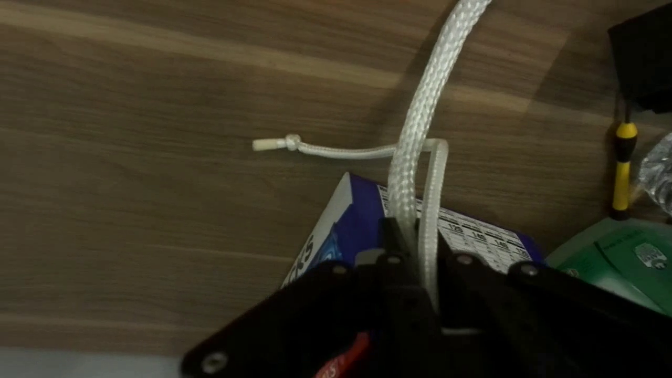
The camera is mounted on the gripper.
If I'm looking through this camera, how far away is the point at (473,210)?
30 cm

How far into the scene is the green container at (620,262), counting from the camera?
28 cm

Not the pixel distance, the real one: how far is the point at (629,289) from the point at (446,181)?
14 cm

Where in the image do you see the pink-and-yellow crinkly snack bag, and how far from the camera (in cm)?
no pink-and-yellow crinkly snack bag visible

